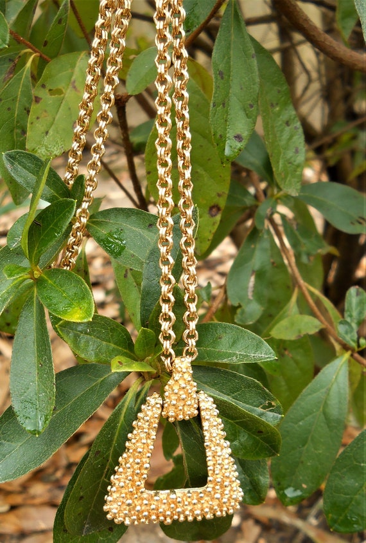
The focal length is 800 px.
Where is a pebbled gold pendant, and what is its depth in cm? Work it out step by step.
Location: (140, 455)
Edge pixels: (155, 522), (189, 363)
Apparent size = sqrt((189 - 155)^2 + (522 - 363)^2) = 163 px
Real size ≈ 6.0 cm
Depth = focal length * real size / apparent size = 800 * 6.0 / 163 = 29.4 cm
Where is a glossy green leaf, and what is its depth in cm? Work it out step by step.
Location: (201, 169)
Edge pixels: (189, 82), (206, 249)
Apparent size = sqrt((206 - 189)^2 + (249 - 82)^2) = 168 px
Real size ≈ 7.6 cm
Depth = focal length * real size / apparent size = 800 * 7.6 / 168 = 36.2 cm
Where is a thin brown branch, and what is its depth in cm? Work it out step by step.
Location: (129, 147)
Edge pixels: (117, 94), (142, 208)
Apparent size = sqrt((142 - 117)^2 + (208 - 94)^2) = 117 px
Real size ≈ 5.7 cm
Depth = focal length * real size / apparent size = 800 * 5.7 / 117 = 39.0 cm
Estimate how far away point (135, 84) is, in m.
0.351
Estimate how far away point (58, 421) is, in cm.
30.4
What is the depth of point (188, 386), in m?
0.297
